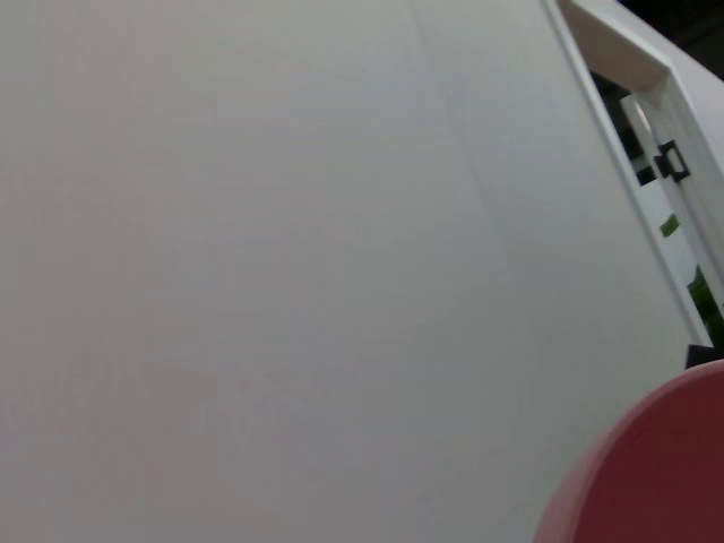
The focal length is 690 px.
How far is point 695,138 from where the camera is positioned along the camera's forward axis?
70.21 inches

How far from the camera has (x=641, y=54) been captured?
1.705 m

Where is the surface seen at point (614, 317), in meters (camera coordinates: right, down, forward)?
(0.378, 0.062, 1.009)

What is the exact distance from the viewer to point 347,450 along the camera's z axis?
21.80 inches

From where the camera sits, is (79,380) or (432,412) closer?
(79,380)

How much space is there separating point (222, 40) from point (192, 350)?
315 millimetres

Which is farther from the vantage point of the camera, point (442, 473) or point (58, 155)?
point (442, 473)

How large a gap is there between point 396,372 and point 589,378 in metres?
0.369

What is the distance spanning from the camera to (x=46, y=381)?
0.413 metres

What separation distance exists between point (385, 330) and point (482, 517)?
0.193 metres

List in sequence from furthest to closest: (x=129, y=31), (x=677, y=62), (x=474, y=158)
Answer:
(x=677, y=62) > (x=474, y=158) > (x=129, y=31)

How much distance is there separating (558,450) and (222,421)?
0.439 m

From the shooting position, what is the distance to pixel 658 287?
3.834ft

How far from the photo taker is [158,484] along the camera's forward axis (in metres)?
0.436

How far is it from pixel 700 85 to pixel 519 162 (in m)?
1.288

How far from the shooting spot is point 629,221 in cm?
119.5

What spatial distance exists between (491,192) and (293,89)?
320mm

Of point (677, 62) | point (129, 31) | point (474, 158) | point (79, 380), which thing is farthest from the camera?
point (677, 62)

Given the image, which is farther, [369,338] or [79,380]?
[369,338]

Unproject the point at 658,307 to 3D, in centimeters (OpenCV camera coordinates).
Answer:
(49.8, 5.3, 113.8)

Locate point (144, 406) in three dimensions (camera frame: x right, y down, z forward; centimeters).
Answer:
(-13.6, 8.6, 44.9)

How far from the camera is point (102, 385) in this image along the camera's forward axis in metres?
0.436

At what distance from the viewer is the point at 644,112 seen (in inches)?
73.79
